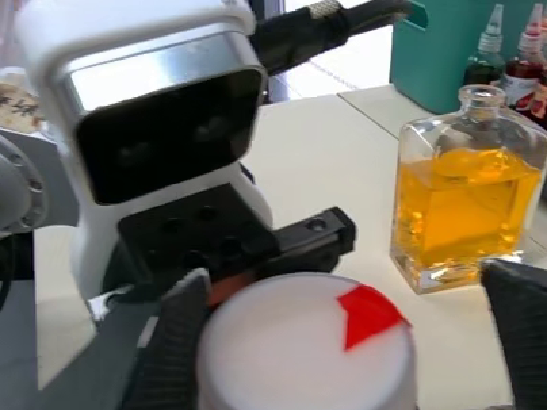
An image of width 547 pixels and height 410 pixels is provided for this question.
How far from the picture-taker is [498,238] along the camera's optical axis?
0.37 metres

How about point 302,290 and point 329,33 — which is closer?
point 302,290

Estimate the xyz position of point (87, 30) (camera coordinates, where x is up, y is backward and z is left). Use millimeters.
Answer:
(33, -105, 36)

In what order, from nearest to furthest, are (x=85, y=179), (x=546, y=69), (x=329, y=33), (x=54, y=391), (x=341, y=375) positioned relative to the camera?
(x=54, y=391) → (x=341, y=375) → (x=85, y=179) → (x=329, y=33) → (x=546, y=69)

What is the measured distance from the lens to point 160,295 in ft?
0.31

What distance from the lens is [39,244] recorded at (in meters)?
0.45

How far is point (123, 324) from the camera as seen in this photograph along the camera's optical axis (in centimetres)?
8.1

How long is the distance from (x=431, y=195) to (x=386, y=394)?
0.27m

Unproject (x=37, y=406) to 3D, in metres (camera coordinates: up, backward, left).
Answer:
(-0.027, -0.070, 0.031)

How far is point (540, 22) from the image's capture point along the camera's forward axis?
53.4 centimetres

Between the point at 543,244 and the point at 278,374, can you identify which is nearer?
the point at 278,374

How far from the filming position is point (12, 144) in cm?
21.5

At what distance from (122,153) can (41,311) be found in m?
0.30

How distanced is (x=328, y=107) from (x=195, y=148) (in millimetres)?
574

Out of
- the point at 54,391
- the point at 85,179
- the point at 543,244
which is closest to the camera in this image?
the point at 54,391

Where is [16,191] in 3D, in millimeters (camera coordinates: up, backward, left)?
(5, -224, 106)

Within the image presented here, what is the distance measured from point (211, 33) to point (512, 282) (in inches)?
2.97

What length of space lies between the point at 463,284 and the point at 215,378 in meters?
0.33

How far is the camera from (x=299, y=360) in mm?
94

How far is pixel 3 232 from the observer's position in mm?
240

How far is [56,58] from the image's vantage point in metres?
0.10

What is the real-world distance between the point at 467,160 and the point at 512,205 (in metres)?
0.05

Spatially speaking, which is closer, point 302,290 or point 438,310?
point 302,290
